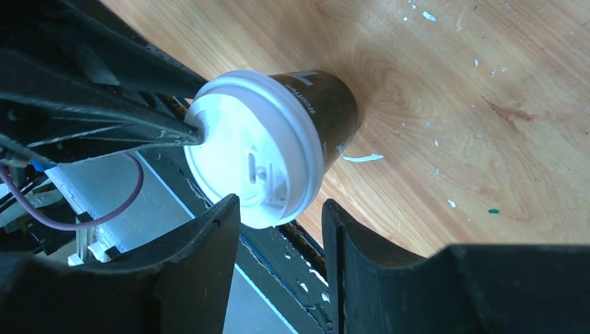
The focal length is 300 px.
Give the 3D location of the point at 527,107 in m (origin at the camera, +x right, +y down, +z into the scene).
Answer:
(0.132, -0.032, 0.166)

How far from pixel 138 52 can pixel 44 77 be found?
0.043 metres

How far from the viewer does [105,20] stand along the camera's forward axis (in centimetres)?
13.9

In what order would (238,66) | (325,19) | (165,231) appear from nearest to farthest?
(325,19) → (238,66) → (165,231)

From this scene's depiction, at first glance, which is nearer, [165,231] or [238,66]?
[238,66]

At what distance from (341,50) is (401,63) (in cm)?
4.3

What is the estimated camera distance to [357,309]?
0.063m

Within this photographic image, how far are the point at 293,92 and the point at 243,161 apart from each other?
0.043 metres

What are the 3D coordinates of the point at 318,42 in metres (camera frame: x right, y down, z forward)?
(0.019, -0.090, 0.219)

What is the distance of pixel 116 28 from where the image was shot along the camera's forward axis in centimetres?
14.2

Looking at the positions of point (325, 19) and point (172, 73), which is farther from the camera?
point (325, 19)

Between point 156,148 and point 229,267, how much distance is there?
33.0 centimetres

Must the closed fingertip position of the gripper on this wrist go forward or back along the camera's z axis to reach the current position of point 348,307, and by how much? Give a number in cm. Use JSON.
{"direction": "back", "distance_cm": 7.6}

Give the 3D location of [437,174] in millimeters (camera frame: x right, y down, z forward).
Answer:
(103, 6, 210)

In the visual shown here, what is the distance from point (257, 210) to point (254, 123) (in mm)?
51

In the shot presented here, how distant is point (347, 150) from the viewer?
0.798 ft

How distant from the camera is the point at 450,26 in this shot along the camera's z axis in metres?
0.170

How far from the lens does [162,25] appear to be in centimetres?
30.4

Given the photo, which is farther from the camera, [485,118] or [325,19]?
[325,19]

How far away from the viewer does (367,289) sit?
5.4 centimetres

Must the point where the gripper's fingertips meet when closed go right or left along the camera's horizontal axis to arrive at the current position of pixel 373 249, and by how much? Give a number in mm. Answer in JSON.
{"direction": "right", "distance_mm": 28}

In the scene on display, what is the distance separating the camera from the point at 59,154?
0.158 metres

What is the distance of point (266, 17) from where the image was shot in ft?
0.768

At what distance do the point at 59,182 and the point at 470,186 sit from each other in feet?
2.945

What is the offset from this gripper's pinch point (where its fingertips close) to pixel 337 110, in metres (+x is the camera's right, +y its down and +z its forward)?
(0.034, -0.052, 0.034)

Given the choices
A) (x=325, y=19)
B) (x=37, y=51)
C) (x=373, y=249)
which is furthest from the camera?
(x=325, y=19)

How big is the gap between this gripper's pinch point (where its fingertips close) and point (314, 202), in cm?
14.3
